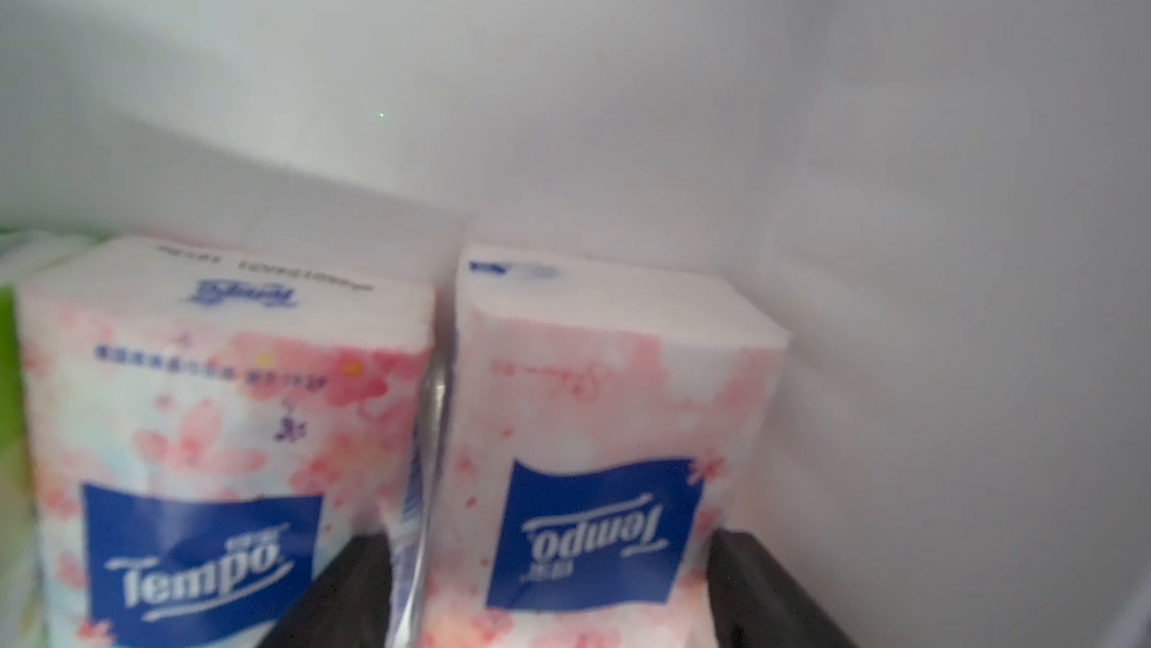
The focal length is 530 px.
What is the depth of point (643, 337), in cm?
8.3
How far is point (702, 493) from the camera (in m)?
0.09
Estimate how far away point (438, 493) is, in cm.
8.8
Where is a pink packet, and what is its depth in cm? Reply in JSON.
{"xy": [617, 368], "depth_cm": 8.4}
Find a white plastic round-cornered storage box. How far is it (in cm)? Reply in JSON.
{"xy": [834, 43], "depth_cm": 9.8}
